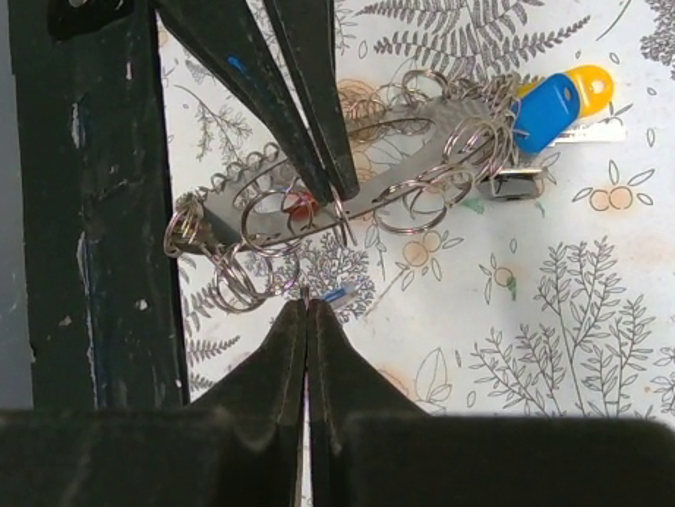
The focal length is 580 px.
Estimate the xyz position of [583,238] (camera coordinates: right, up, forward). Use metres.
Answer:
(0.105, 0.007, 0.250)

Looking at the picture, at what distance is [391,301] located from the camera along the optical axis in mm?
281

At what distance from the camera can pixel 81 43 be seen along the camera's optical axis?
1.231 ft

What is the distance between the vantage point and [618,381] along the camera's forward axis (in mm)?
242

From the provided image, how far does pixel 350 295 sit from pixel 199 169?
0.118 metres

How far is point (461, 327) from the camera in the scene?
268 mm

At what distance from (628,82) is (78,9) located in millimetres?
337

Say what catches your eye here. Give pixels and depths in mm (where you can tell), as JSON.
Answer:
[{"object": "keyring", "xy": [284, 217]}, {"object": "black base rail", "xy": [87, 176], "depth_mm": 364}]

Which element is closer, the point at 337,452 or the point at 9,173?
the point at 337,452

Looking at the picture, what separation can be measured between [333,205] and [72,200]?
0.267m

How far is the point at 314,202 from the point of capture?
0.171 m

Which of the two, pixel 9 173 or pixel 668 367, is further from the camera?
pixel 9 173

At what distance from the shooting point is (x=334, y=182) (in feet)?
0.501

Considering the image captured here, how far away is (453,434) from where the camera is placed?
0.109ft

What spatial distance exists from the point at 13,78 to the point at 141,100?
0.122 m

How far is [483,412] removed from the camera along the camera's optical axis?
0.858ft

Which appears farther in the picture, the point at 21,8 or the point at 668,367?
the point at 21,8

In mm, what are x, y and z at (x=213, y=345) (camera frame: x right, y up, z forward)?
(-69, -51, 318)
